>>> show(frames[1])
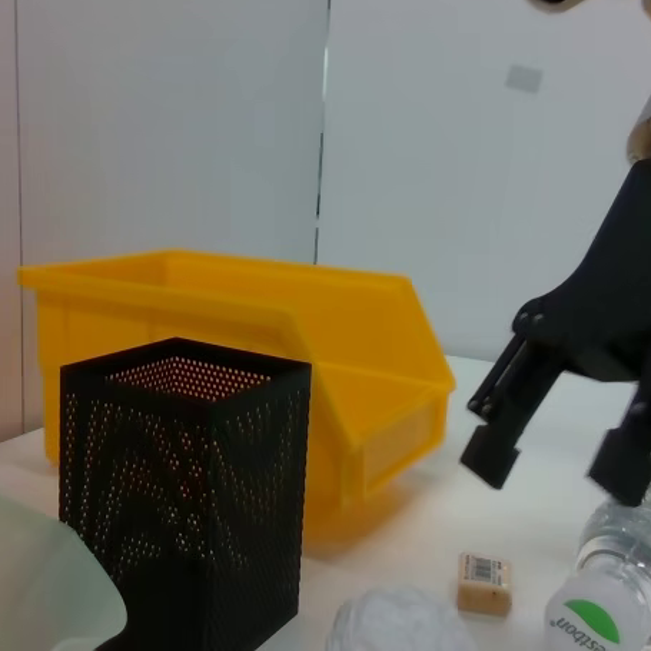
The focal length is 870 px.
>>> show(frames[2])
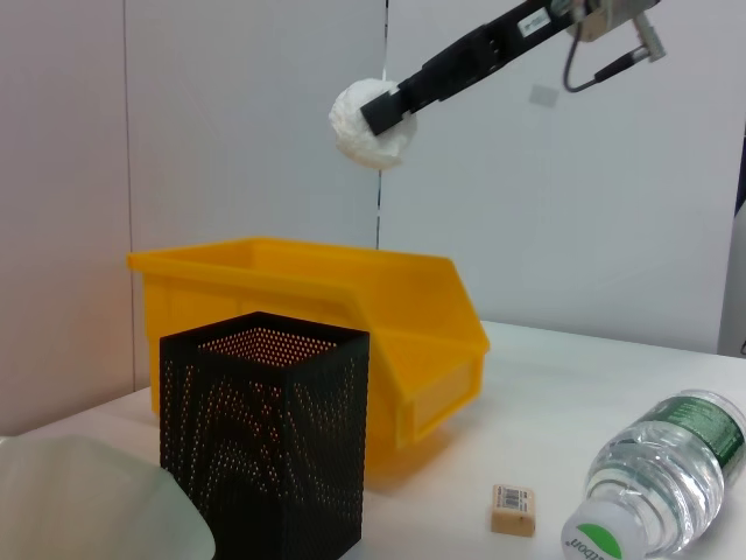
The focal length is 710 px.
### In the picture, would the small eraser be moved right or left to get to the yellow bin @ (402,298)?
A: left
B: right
A: left

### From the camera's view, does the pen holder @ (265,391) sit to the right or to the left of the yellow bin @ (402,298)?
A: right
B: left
B: left

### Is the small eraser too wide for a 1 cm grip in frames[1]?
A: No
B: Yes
B: Yes

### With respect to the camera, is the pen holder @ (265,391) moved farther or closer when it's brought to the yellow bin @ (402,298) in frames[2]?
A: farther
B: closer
A: farther

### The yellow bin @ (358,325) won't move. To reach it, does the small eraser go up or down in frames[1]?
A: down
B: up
B: up

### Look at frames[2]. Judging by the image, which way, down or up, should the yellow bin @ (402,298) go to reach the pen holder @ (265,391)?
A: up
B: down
B: down

